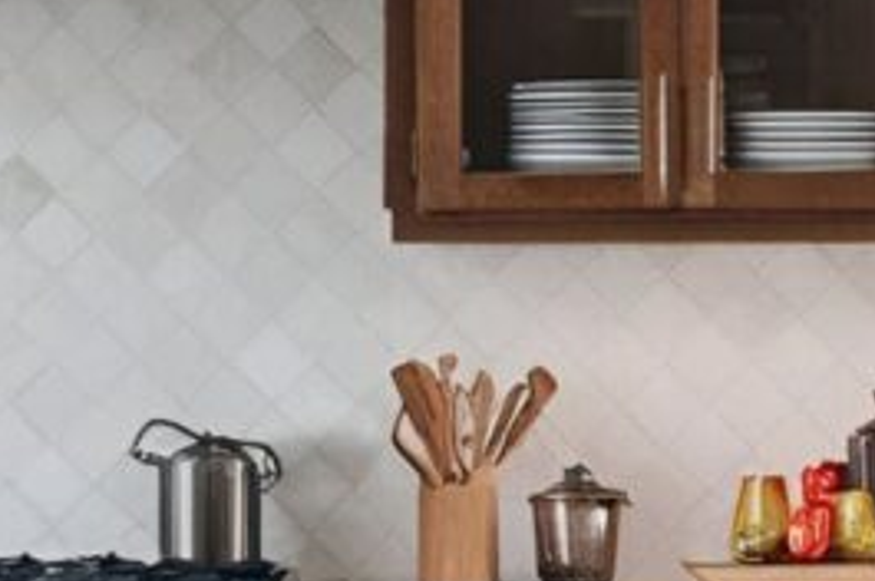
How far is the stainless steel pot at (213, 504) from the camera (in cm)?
469.1
